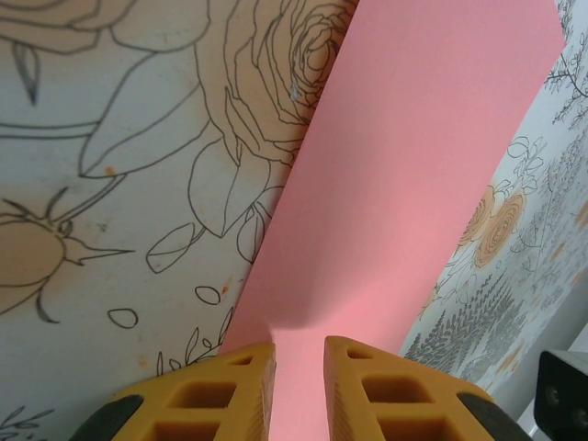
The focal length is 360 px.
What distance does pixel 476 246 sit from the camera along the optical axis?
15.8cm

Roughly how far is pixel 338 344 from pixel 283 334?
16 millimetres

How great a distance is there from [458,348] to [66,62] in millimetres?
253

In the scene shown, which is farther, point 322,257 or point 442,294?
point 442,294

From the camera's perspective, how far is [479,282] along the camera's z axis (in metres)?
0.187

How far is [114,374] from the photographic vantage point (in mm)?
65

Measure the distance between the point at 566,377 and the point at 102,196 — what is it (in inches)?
8.43

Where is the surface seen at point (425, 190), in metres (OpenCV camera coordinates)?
(0.040, -0.009, 0.106)

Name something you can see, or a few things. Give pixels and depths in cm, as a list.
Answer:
- paper (403,165): 9.2 cm

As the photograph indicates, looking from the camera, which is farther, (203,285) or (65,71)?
(203,285)

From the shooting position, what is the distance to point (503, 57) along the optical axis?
0.322 feet

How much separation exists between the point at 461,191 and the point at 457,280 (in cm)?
5.9

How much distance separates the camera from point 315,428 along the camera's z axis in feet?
0.451

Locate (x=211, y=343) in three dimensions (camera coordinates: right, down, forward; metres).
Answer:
(-0.017, 0.026, 0.078)

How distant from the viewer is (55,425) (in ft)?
0.203

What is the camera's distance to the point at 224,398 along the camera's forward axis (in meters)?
0.072

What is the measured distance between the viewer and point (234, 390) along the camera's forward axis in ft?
0.218

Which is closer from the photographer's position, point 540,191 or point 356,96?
point 356,96
